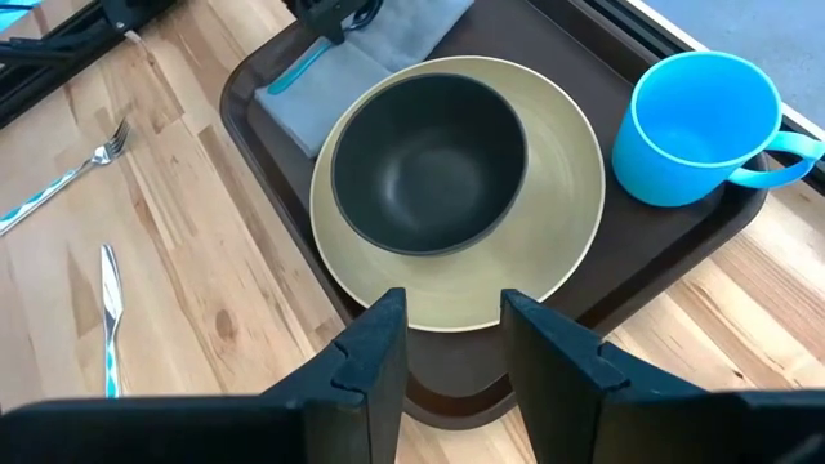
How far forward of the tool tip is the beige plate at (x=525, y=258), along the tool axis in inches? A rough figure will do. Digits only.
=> 9
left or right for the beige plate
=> right
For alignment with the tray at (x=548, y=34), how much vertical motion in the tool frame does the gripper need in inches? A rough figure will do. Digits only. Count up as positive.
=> 4
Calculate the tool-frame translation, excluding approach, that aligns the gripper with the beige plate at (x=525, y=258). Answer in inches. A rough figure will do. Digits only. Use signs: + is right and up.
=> (3, -3)
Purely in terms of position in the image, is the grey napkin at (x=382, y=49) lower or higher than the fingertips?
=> Higher.
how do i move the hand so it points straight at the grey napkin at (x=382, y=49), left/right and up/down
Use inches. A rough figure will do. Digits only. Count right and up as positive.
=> (-2, 3)
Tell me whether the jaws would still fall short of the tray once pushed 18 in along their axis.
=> No.
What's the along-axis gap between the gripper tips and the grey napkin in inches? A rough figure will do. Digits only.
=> 15
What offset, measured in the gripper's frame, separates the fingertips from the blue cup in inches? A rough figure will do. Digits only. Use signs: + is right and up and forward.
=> (8, 1, 9)
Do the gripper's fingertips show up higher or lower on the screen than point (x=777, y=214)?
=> Lower.
